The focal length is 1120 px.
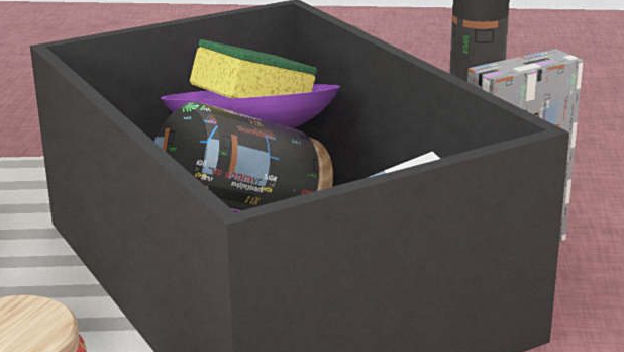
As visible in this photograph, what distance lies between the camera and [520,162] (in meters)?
0.75

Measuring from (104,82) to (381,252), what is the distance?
0.37 metres

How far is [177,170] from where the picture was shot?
717 millimetres

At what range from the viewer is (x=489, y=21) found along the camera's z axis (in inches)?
46.19

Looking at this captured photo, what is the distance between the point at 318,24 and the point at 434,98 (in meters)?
0.18

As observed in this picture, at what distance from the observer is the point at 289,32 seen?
1060 millimetres

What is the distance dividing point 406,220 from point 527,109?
0.23 m

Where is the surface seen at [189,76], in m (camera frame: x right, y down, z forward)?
(-0.112, -0.091, 1.023)

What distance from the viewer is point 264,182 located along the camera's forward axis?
850 mm

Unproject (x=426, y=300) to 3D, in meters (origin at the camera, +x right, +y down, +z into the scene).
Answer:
(0.077, 0.084, 0.755)

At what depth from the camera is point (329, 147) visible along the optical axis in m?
1.05

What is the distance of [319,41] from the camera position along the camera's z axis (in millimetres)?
1022

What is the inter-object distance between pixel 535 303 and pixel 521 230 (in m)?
0.07

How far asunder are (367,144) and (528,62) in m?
0.16

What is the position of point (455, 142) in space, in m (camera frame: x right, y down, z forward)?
(0.111, -0.026, 0.868)

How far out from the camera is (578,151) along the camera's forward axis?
3.782 feet

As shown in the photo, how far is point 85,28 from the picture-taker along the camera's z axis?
5.072ft
